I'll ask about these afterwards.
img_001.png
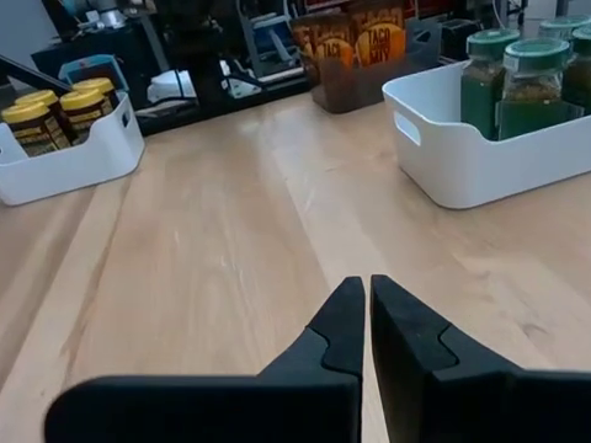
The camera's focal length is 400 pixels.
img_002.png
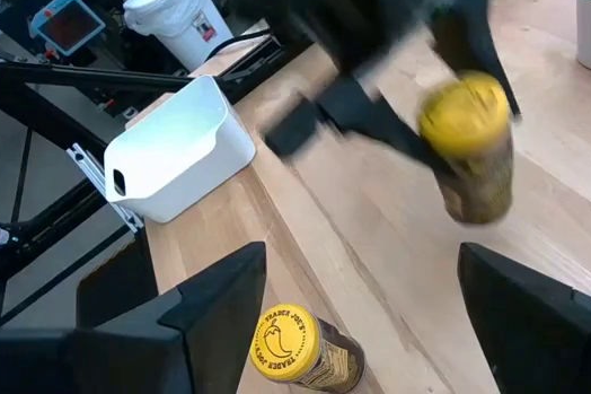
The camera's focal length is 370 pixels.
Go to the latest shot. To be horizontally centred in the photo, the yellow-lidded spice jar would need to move left.
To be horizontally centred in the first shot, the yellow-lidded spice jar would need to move right.
